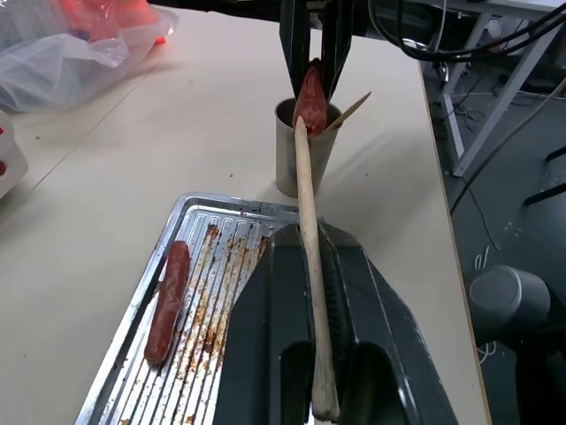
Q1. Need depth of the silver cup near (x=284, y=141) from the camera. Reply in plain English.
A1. About 30.7 cm from the camera.

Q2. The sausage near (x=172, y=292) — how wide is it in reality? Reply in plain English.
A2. It measures about 1.8 cm.

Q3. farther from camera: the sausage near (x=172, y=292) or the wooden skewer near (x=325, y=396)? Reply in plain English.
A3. The sausage.

